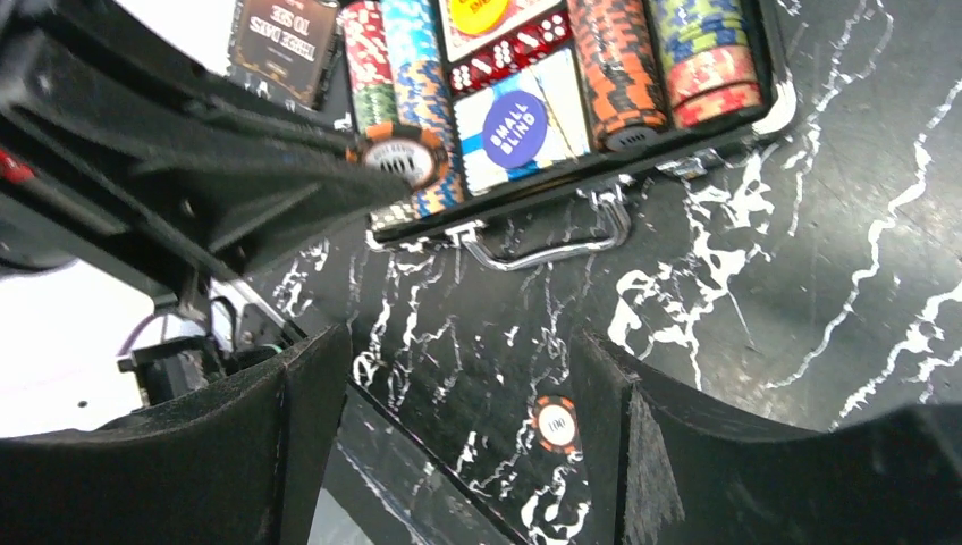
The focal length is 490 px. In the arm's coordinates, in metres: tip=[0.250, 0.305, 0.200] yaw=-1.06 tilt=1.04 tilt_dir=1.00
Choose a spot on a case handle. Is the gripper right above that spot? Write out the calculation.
Case handle: at (606, 199)
Where the gripper would land: (657, 304)
Gap right in the picture ≈ -0.018 m
Gap up in the picture ≈ 0.060 m
Picture right, in the arm's axes = (cos(yaw), sin(yaw)) = (cos(-1.06), sin(-1.06)) = (0.489, -0.872)
Picture up, in the arm's axes = (-sin(yaw), cos(yaw)) = (0.872, 0.489)
Move = gap right * picture right + gap up * picture up = -0.018 * (0.489, -0.872) + 0.060 * (0.872, 0.489) = (0.044, 0.045) m
Goal = tip + move = (0.250, 0.305) + (0.044, 0.045) = (0.294, 0.350) m
Distance to move = sqrt(0.044^2 + 0.045^2) = 0.063 m
Lined up (within 0.02 m)? 0.063 >= 0.02, so no
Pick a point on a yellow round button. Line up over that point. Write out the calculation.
Yellow round button: at (472, 23)
Where the gripper would land: (657, 304)
Gap right in the picture ≈ -0.110 m
Gap up in the picture ≈ 0.187 m
Picture right, in the arm's axes = (cos(yaw), sin(yaw)) = (cos(-1.06), sin(-1.06)) = (0.489, -0.872)
Picture up, in the arm's axes = (-sin(yaw), cos(yaw)) = (0.872, 0.489)
Move = gap right * picture right + gap up * picture up = -0.110 * (0.489, -0.872) + 0.187 * (0.872, 0.489) = (0.109, 0.187) m
Goal = tip + move = (0.250, 0.305) + (0.109, 0.187) = (0.359, 0.492) m
Distance to move = sqrt(0.109^2 + 0.187^2) = 0.216 m
Lined up already (within 0.02 m)? 0.216 >= 0.02, so no
